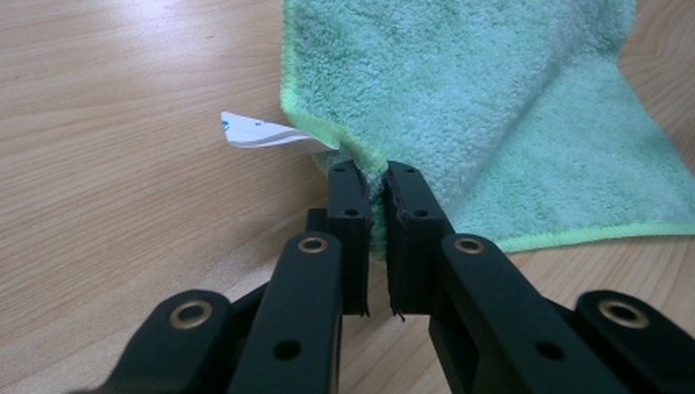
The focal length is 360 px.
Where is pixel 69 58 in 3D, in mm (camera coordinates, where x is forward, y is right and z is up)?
(179, -141, 70)

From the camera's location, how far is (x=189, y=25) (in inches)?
8.11

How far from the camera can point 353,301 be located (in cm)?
8.4

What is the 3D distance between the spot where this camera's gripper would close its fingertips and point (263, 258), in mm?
55

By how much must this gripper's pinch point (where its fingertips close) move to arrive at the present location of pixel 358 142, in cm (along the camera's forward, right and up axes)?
(0.9, -0.1, 1.3)

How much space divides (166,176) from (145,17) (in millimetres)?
117

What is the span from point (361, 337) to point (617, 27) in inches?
10.75

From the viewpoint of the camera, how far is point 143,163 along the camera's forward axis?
0.152 metres

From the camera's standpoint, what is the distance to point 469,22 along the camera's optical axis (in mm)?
170

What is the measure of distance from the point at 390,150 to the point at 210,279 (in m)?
0.082

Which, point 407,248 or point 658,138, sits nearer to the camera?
point 407,248

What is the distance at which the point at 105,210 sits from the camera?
0.138 metres

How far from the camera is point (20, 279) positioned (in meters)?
0.120

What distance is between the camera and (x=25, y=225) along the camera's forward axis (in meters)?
0.130

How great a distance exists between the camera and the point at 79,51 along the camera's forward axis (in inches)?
7.17

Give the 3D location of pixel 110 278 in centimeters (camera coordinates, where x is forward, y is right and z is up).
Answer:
(12.5, -8.4, -2.9)

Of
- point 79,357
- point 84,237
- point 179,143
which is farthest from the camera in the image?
point 179,143

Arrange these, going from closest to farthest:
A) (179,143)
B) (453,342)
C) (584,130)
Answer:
(453,342)
(179,143)
(584,130)

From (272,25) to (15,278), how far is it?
178 millimetres

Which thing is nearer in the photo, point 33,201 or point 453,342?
point 453,342

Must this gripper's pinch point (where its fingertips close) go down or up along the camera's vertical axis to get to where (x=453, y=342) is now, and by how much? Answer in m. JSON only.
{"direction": "down", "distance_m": 0.034}

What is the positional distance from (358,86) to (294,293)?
10.4 centimetres

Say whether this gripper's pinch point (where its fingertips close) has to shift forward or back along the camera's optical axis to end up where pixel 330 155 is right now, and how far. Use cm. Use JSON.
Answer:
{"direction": "forward", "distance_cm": 1.9}

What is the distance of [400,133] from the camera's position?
5.55 inches

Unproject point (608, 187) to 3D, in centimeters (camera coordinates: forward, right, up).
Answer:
(17.8, 13.2, 0.5)

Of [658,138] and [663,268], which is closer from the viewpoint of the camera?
[663,268]

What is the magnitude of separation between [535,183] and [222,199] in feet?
0.479
